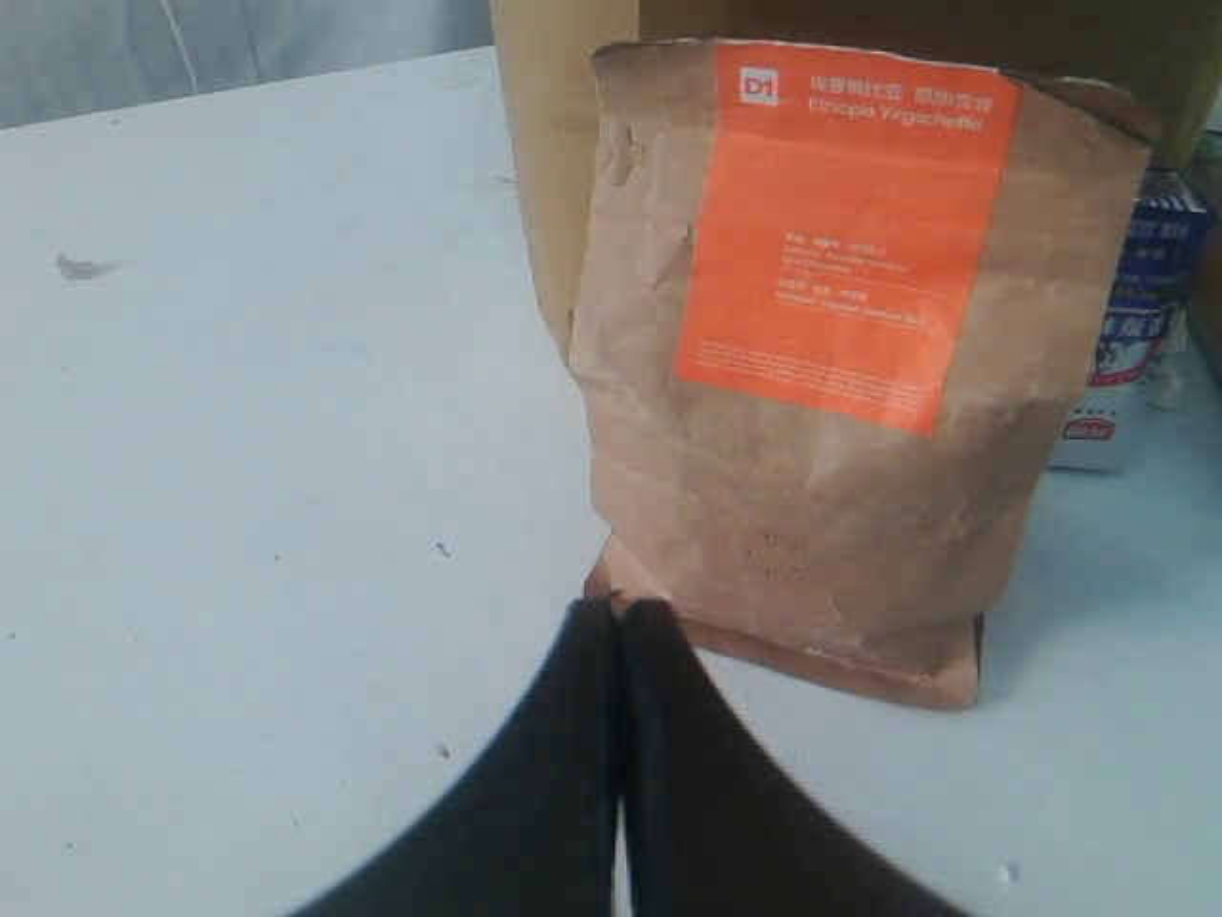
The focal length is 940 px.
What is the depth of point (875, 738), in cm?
25.8
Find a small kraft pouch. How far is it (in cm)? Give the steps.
Position in the image: (841, 384)
Endpoints: (574, 333), (1073, 403)
Size in pixels = √((1073 − 574)² + (403 − 333)²) = 504 px
Actual size ≈ 11.8 cm
Depth = focal length × actual size ÷ size in pixels = 940 × 11.8 ÷ 504 = 22.0 cm
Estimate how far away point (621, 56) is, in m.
0.22
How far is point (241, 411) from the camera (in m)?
0.38
